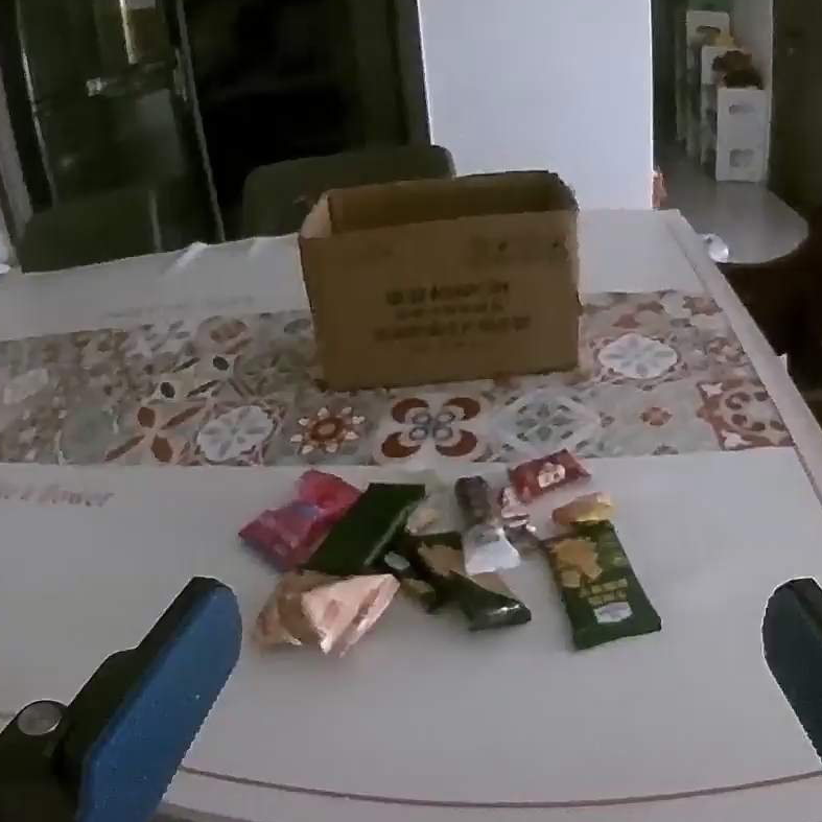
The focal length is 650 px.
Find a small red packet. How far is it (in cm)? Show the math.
Location: (542, 475)
Opposite edges: (513, 487), (577, 461)
Span in pixels = √((577 − 513)² + (487 − 461)²) = 69 px
Real span ≈ 4.8 cm
Distance from the camera = focal length × real span / span in pixels = 650 × 4.8 / 69 = 45.2 cm
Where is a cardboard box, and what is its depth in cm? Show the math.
Location: (431, 282)
Opposite edges: (307, 292), (578, 268)
Span in pixels = √((578 − 307)² + (292 − 268)²) = 272 px
Real span ≈ 22.2 cm
Distance from the camera = focal length × real span / span in pixels = 650 × 22.2 / 272 = 53.1 cm
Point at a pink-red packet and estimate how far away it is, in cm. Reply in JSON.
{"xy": [286, 532], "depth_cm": 40.5}
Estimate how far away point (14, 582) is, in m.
0.378
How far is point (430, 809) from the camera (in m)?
0.259
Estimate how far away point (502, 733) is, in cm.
29.4
